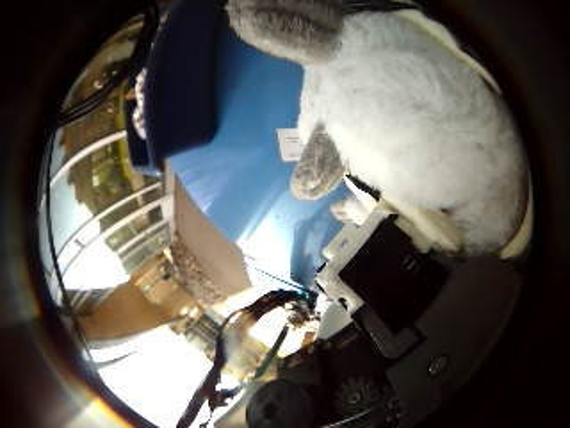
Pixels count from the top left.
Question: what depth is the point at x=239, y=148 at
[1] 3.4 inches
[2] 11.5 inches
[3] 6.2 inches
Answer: [3]

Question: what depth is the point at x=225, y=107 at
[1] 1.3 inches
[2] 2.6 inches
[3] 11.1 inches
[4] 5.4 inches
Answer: [4]

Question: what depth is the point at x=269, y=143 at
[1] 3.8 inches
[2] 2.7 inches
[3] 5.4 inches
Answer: [3]

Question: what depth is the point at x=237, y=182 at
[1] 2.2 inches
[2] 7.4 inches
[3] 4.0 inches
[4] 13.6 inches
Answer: [2]

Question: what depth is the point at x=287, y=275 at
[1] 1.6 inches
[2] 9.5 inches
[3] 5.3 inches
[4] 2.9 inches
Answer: [2]

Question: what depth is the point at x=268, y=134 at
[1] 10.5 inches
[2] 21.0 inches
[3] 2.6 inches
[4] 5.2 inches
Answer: [4]

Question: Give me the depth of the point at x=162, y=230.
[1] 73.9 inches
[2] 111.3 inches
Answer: [2]

